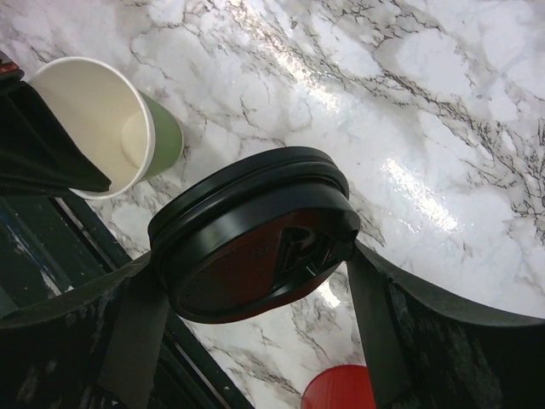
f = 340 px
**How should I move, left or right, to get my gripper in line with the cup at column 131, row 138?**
Left

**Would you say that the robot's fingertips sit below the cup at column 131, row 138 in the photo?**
Yes

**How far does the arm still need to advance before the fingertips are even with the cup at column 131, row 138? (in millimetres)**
161 millimetres

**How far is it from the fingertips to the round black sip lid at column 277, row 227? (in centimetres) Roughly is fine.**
5 centimetres

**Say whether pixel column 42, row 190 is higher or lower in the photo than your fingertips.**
Higher

